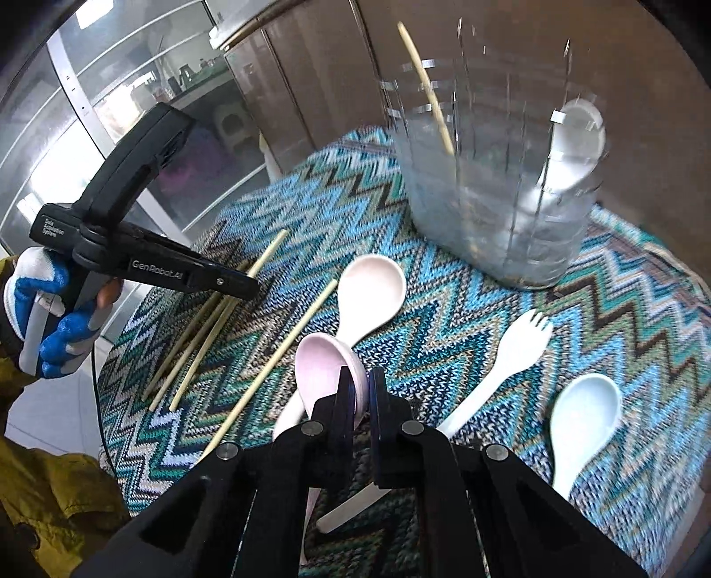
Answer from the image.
Does the camera see pixel x=204, y=146 from a shorter distance than pixel x=130, y=349?
No.
From where the camera stands, is pixel x=410, y=158 or pixel x=573, y=218 closer?
Pixel x=573, y=218.
Pixel x=333, y=193 closer than pixel x=310, y=275?
No.
distance from camera to pixel x=537, y=358? Roughly is fine.
14 cm.
Next, the distance between pixel x=204, y=146 and pixel x=310, y=275. Roughly is fine.
95 cm.
How much distance lies between pixel x=410, y=158 and pixel x=333, y=193, point to point? Roughly is fine.
15 cm.
Not the pixel distance, the real one: how far is pixel x=537, y=358 from pixel x=130, y=349? Roughly is fine.
42 cm.
